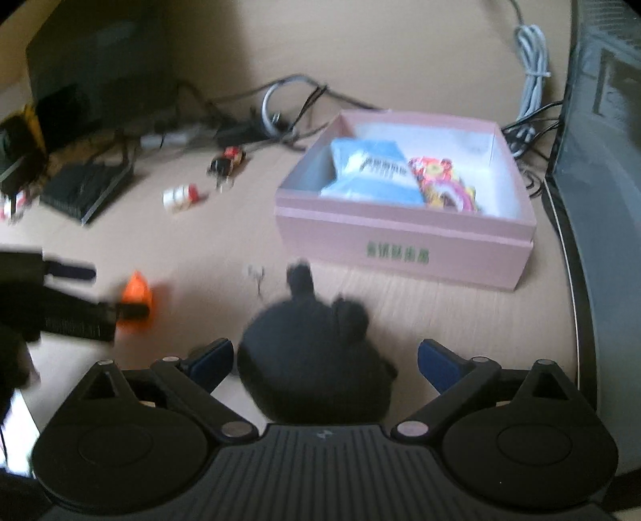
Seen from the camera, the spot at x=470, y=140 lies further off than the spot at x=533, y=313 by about 105mm.
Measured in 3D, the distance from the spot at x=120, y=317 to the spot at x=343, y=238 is 178mm.
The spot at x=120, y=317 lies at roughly 178mm from the camera.
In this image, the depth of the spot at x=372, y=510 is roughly 34mm.
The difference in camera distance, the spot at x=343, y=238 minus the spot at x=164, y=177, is -201mm.
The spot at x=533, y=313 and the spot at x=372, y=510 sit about 220mm from each other.
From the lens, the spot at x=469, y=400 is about 64mm away.
